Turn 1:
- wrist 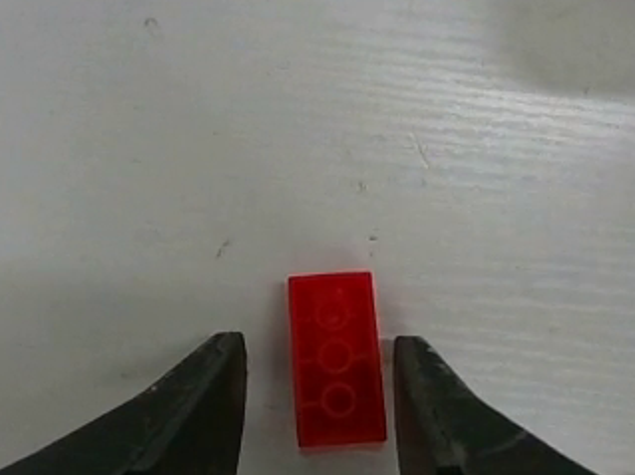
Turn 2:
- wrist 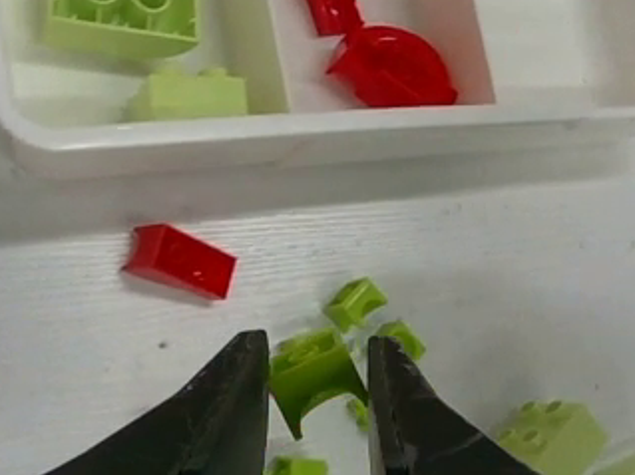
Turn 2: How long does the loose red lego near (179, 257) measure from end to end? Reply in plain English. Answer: The longest measurement of the loose red lego near (179, 257) is around 3.6 centimeters.
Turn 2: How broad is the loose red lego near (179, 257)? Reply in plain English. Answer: From the image, the width of the loose red lego near (179, 257) is estimated at 1.9 centimeters.
